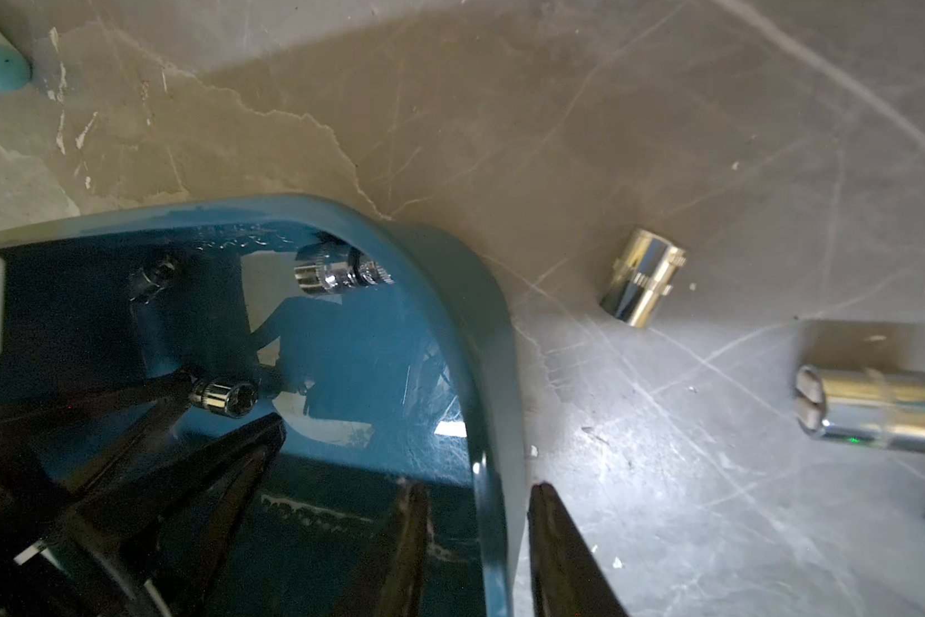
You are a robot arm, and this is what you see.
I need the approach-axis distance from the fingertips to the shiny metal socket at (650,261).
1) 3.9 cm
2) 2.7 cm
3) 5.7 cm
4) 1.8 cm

1

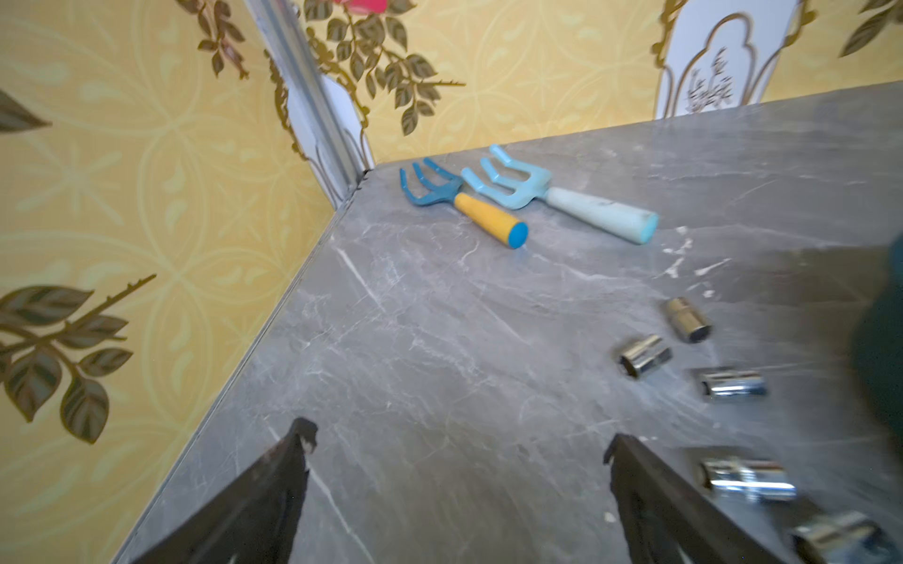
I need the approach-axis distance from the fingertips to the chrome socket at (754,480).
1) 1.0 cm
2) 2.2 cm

2

